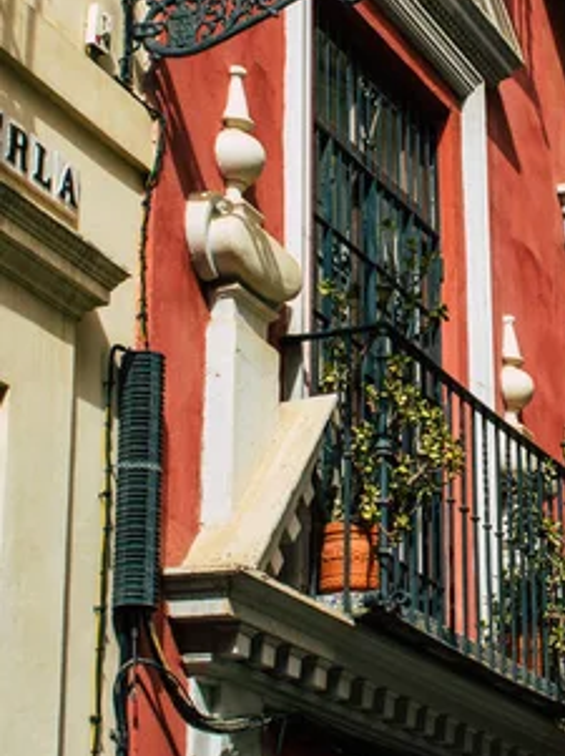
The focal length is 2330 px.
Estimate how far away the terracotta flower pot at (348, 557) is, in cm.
749.6
